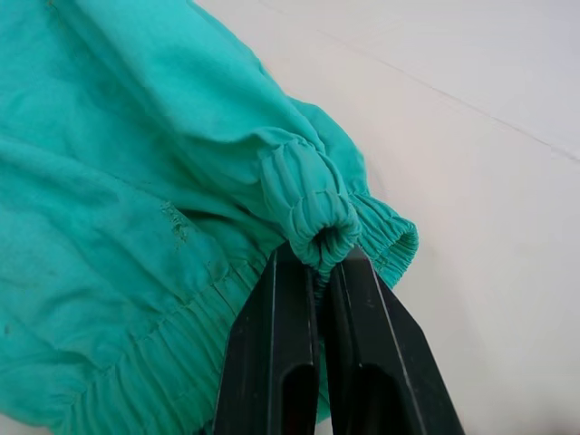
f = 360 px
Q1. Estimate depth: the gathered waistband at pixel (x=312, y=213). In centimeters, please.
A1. ~6.8 cm

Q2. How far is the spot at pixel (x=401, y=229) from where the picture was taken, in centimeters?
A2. ~11.7 cm

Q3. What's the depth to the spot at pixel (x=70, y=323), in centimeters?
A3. ~9.2 cm

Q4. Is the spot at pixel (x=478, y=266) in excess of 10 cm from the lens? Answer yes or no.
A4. yes

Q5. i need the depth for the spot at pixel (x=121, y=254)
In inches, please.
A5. ~4.0 in

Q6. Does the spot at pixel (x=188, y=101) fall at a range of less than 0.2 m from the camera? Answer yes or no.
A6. yes

